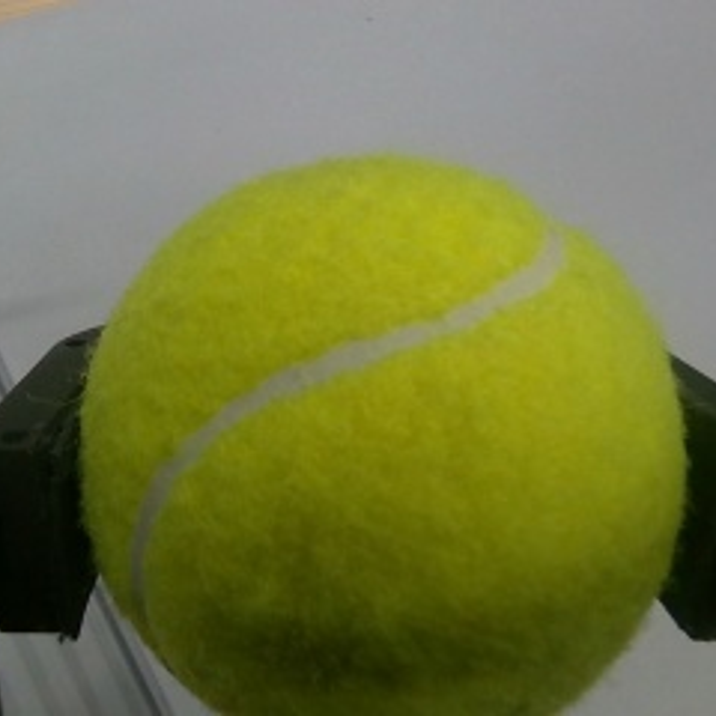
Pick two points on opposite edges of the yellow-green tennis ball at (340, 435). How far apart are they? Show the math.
Real span ≈ 6.4 cm
Endpoints: (82, 435), (684, 435)
Span in the image = 684 - 82 = 602 px
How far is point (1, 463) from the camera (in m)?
0.07
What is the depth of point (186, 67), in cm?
27.3
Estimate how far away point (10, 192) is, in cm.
24.0
